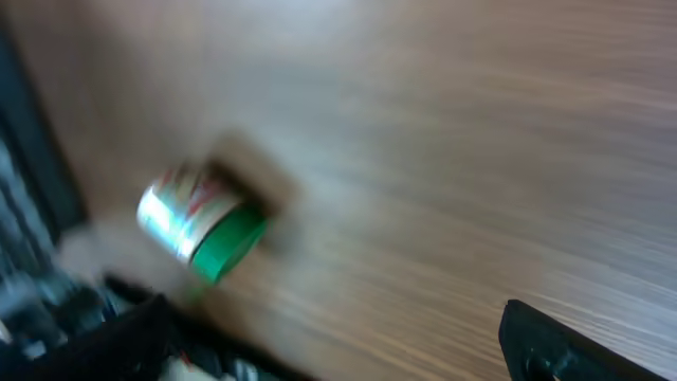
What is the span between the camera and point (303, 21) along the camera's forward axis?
209mm

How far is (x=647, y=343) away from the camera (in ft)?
0.677

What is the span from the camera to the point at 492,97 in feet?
0.602

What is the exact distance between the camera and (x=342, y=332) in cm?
33.0

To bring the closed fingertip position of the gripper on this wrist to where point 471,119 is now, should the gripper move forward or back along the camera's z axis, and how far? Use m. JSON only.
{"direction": "forward", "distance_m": 0.098}

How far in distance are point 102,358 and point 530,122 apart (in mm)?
200

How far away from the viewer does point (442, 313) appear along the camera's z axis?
26.5 cm

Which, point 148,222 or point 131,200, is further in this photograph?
point 131,200

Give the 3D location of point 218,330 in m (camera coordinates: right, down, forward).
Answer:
(-0.150, 0.181, 0.437)

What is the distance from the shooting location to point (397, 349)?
0.307 metres

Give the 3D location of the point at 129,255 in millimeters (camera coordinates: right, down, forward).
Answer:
(-271, 87, 449)

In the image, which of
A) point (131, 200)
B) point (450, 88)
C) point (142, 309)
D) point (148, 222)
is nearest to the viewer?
point (142, 309)

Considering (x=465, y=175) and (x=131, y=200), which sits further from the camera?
(x=131, y=200)

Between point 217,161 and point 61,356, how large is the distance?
0.247 meters

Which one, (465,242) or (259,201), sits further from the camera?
(259,201)

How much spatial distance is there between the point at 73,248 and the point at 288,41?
0.514m

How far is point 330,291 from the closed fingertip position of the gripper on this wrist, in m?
0.222

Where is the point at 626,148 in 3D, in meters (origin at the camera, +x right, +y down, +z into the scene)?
(0.144, -0.020, 0.168)

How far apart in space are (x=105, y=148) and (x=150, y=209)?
156 mm

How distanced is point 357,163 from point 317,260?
0.105 m

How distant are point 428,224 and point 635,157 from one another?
0.115 metres

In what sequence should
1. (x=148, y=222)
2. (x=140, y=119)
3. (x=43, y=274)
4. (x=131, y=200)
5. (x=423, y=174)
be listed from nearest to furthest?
(x=423, y=174) → (x=148, y=222) → (x=140, y=119) → (x=131, y=200) → (x=43, y=274)

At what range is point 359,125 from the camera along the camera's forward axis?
22.4cm

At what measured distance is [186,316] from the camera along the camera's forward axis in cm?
45.8

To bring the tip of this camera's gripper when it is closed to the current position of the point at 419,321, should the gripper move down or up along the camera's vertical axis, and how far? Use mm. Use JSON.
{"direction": "down", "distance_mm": 73}

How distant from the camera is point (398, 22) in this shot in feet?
0.612

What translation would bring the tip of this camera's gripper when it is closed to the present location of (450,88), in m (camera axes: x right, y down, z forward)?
(0.064, -0.091, 0.095)
